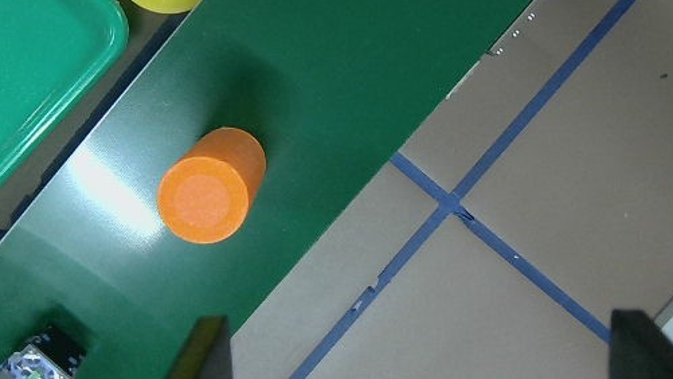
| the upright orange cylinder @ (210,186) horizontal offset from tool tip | Left by 0.094m |
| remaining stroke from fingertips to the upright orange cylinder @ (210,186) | 0.156m |
